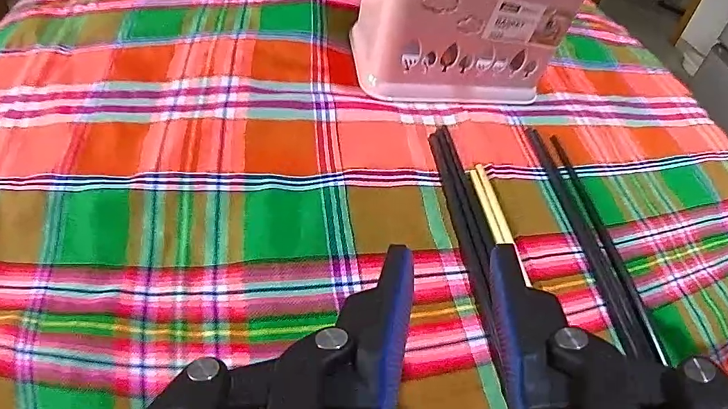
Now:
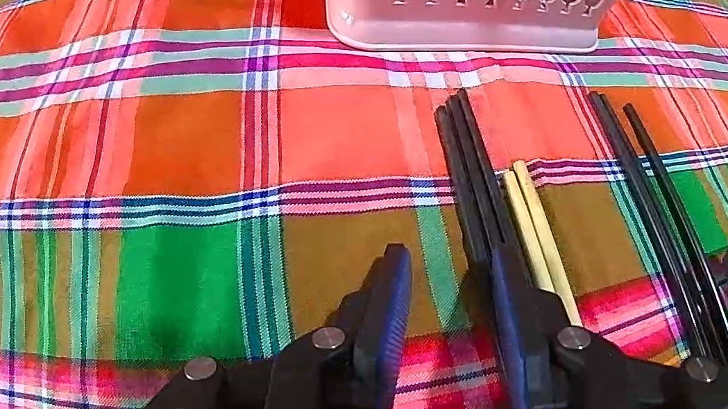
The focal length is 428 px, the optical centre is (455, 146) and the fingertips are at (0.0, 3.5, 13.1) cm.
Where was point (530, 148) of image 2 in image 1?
[486, 159]
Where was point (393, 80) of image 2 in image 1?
[403, 119]
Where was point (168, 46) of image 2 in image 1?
[258, 90]
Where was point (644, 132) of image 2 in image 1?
[564, 153]
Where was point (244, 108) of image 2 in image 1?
[316, 130]
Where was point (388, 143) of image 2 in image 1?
[402, 152]
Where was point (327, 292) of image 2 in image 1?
[373, 227]
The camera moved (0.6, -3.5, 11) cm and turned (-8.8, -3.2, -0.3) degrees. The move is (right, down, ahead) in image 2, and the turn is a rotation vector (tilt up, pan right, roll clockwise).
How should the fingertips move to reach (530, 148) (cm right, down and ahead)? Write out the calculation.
Match in image 1: (486, 159)
Lens distortion: small
Corrected for the turn = (486, 159) rotated by (8.8, 3.2, 0.3) degrees = (511, 93)
Shift in y = 93 − 148 = -55 px
Pixels from centre = 93 − 146 = -53 px
Depth = (focal length × move down − pixels from centre × move ahead) / shift = (428 × (-3.5) − (-53) × 11) / (-55) = (-1498 − (-583)) / (-55) = -915 / (-55) = 16.6 cm
Right of the camera = (x − centre x) × depth / focal length = (530 − 455) × 16.6 / 428 = 2.9 cm
Down from the camera = (y − centre y) × depth / focal length = (148 − 146) × 16.6 / 428 = 0.1 cm
From the fingertips = (right, down, depth) − fingertips = (2.9, 0.1, 16.6) − (0.0, 3.5, 13.1) = (2.9, -3.4, 3.5) cm
Between the fingers? no
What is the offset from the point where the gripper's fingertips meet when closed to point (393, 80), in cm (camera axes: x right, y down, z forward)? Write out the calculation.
Match in image 1: (403, 119)
Lens distortion: small
Corrected for the turn = (403, 119) rotated by (8.8, 3.2, 0.3) degrees = (427, 52)
Shift in x = 427 − 393 = 34 px
Pixels from centre = 427 − 455 = -28 px
Depth = (focal length × move right − pixels from centre × move ahead) / shift = (428 × 0.6 − (-28) × 11) / 34 = (256.8 − (-308)) / 34 = 564.8 / 34 = 16.6 cm
Right of the camera = (x − centre x) × depth / focal length = (393 − 455) × 16.6 / 428 = -2.4 cm
Down from the camera = (y − centre y) × depth / focal length = (80 − 146) × 16.6 / 428 = -2.6 cm
From the fingertips = (right, down, depth) − fingertips = (-2.4, -2.6, 16.6) − (0.0, 3.5, 13.1) = (-2.4, -6.1, 3.5) cm
Between the fingers? no
